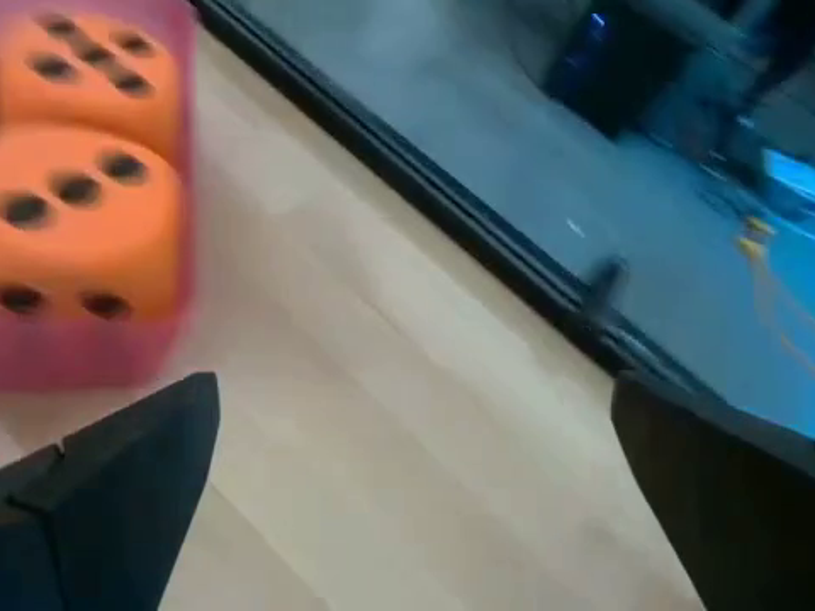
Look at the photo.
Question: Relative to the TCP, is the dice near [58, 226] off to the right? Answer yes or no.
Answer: No.

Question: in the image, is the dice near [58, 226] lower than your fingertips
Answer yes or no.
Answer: No.

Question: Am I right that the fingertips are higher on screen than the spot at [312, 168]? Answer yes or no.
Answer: No.

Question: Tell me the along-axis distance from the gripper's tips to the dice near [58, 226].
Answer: 0.106 m more.

